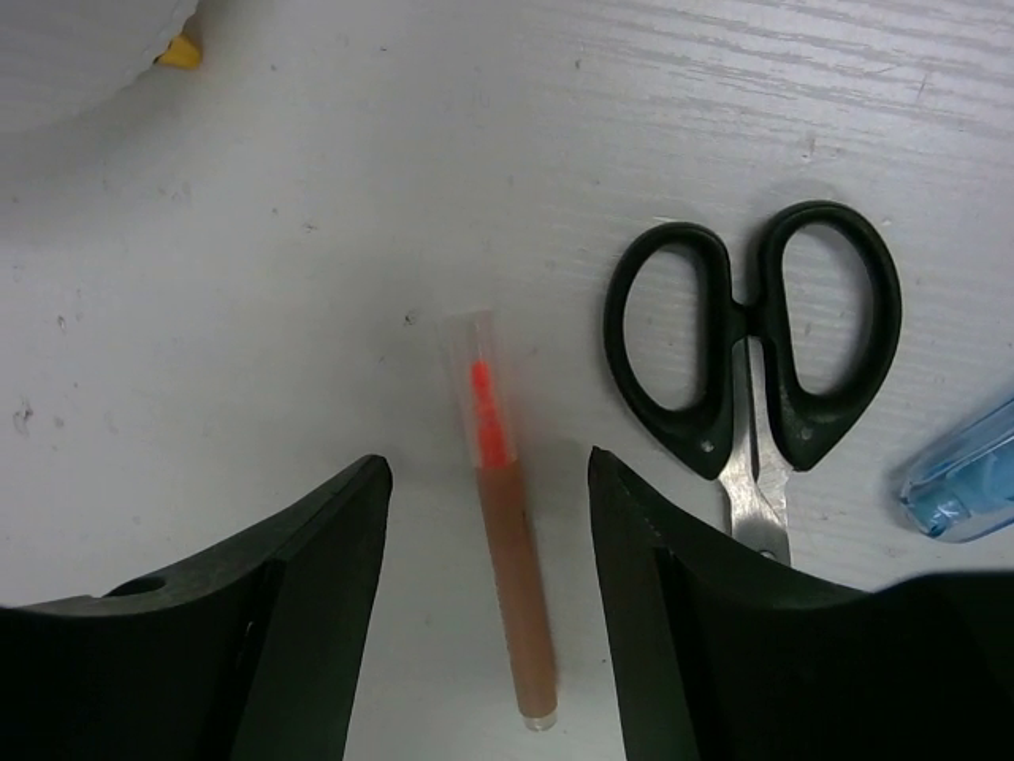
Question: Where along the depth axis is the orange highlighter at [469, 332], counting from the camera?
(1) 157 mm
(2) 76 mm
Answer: (1) 157 mm

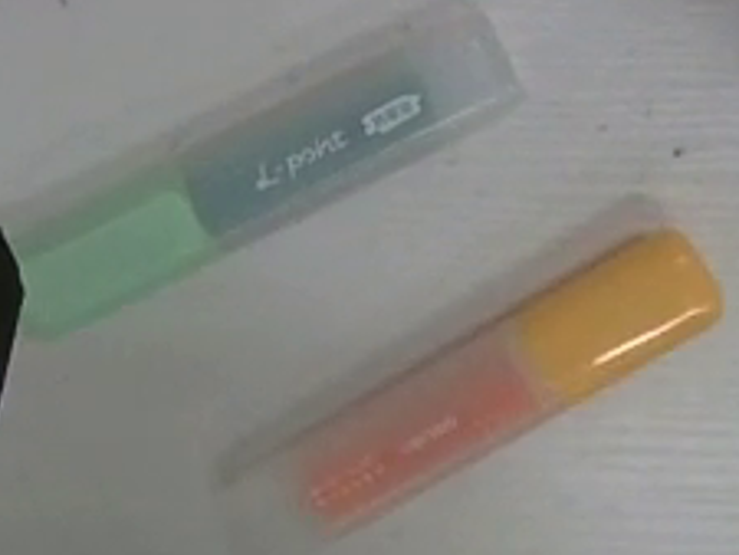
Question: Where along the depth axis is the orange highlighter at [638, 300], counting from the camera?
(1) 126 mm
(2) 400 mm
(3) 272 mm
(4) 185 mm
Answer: (3) 272 mm

